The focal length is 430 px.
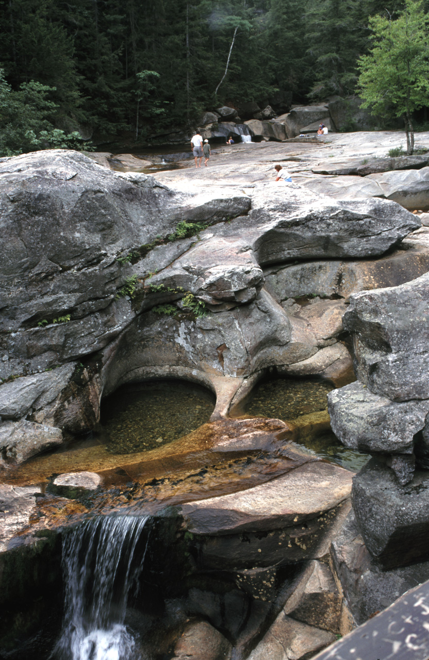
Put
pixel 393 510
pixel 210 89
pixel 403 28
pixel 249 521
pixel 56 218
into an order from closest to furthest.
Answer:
pixel 393 510 < pixel 249 521 < pixel 56 218 < pixel 403 28 < pixel 210 89

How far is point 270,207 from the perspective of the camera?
10.3 m

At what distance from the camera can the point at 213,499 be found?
5270 millimetres

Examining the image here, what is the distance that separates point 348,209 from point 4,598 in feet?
31.2

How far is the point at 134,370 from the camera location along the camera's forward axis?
9.51m

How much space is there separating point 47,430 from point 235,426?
3.22 metres

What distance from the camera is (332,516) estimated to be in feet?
16.8

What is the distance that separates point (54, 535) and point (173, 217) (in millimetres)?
6936

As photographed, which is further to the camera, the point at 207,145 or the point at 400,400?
the point at 207,145

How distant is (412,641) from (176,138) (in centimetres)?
3423

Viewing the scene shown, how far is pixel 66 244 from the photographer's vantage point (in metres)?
7.86

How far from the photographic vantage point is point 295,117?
32.8 m

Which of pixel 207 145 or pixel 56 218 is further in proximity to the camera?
pixel 207 145

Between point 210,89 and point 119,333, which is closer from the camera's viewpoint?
point 119,333

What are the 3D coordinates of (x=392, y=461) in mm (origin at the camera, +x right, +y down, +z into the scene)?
(1734, 1281, 4223)

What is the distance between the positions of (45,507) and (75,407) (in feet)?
8.52

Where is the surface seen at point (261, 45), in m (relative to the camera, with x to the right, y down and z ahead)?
(4.66, -28.09, 42.72)

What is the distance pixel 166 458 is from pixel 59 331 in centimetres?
318

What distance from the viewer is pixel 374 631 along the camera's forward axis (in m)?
1.33

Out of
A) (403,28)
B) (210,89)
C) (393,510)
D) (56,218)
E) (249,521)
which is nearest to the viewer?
(393,510)

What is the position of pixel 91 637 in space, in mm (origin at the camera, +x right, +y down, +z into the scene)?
(-1487, 3720, 5230)

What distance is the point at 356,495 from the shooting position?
454 centimetres

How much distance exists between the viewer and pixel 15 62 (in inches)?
824
